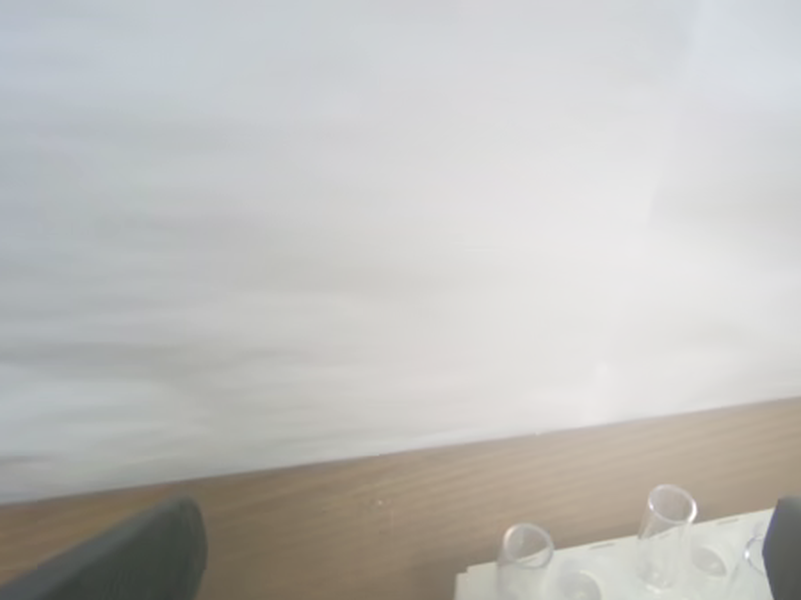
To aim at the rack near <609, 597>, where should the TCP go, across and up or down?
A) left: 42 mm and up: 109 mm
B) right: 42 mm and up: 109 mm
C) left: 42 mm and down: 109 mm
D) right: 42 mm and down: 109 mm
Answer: D
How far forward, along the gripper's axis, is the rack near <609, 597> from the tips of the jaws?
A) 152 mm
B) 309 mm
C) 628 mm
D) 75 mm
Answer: D
